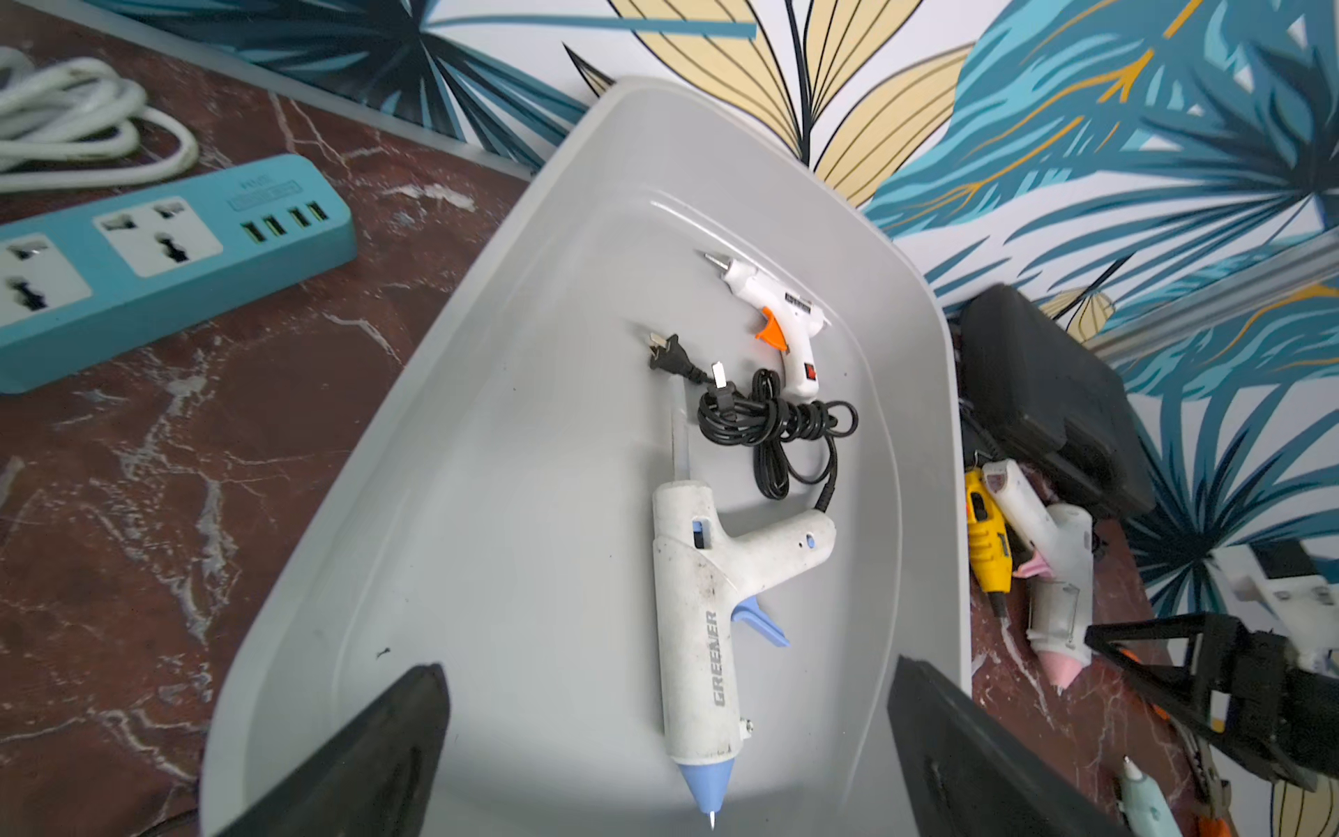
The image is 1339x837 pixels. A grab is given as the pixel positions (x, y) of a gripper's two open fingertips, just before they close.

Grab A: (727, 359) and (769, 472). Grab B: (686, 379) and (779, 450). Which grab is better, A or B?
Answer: A

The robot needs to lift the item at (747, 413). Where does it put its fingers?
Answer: [[726, 371], [752, 465]]

